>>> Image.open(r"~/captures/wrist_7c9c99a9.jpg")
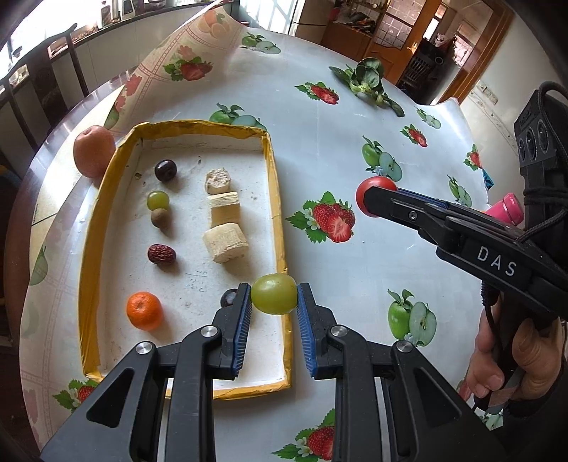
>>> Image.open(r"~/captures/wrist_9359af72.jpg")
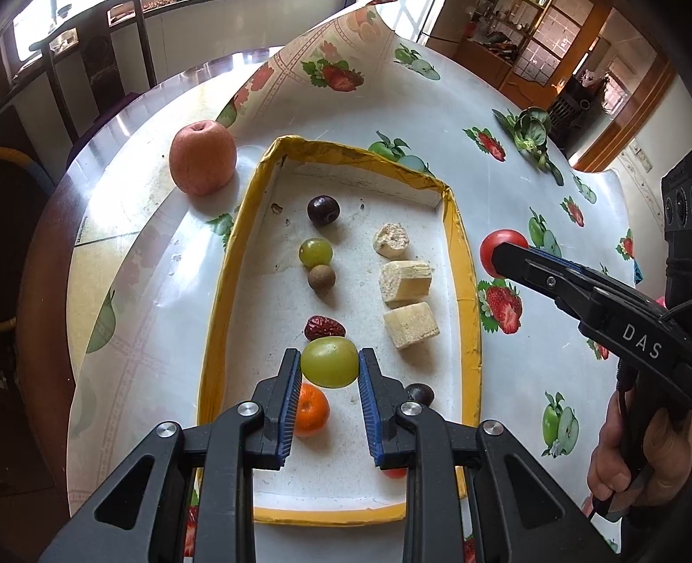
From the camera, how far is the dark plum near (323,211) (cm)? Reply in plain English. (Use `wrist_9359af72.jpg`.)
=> Around 22.8 cm.
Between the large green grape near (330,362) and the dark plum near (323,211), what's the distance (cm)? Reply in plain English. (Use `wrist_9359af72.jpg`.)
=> That's roughly 15.0 cm.
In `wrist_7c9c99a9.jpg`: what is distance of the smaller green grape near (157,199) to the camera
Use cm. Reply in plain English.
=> About 21.3 cm.
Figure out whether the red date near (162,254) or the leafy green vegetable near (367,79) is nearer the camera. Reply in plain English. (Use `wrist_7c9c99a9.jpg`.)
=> It's the red date.
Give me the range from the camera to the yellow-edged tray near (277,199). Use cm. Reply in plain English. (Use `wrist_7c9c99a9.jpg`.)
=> About 21.8 cm from the camera.
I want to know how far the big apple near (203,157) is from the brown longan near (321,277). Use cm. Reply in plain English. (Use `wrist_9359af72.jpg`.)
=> About 14.8 cm, straight-line.
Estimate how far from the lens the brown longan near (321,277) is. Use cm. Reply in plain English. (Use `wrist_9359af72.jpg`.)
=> Maybe 20.4 cm.
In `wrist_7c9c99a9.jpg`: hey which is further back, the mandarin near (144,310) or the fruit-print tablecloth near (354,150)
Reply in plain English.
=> The fruit-print tablecloth is the farther one.
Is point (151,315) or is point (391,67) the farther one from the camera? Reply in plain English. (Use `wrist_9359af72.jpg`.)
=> The more distant is point (391,67).
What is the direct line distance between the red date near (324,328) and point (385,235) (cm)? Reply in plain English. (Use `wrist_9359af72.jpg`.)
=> ~10.3 cm
